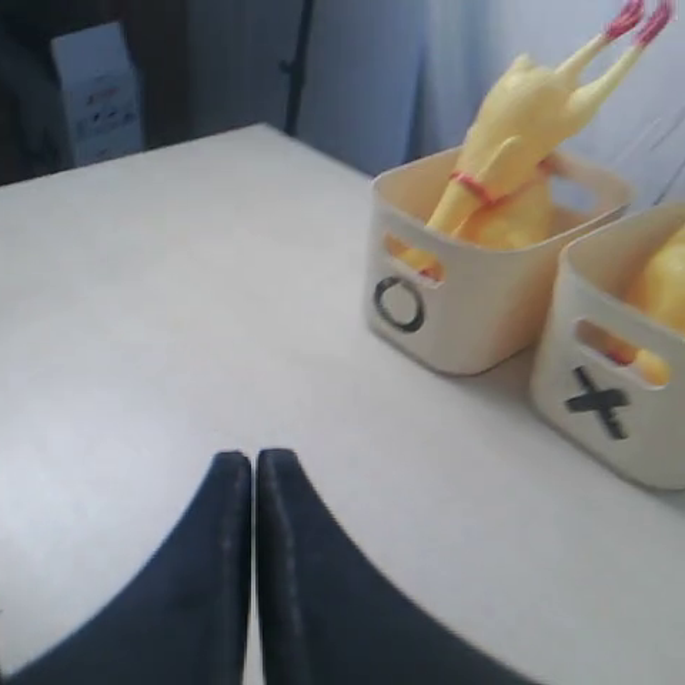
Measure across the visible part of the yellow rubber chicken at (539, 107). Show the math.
Real size ≈ 9.1 cm
Edges: (495, 83), (580, 130)
Size in pixels = √((580 - 495)² + (130 - 83)²) = 97 px
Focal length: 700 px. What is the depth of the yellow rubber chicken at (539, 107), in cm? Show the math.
Depth = focal length × real size / size in pixels = 700 × 9.1 / 97 = 65.7 cm
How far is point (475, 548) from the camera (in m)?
0.52
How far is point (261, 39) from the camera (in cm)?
183.9
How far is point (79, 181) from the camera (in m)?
1.03
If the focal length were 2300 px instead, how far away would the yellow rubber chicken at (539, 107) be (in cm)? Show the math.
Depth = focal length × real size / size in pixels = 2300 × 9.1 / 97 = 215.8 cm
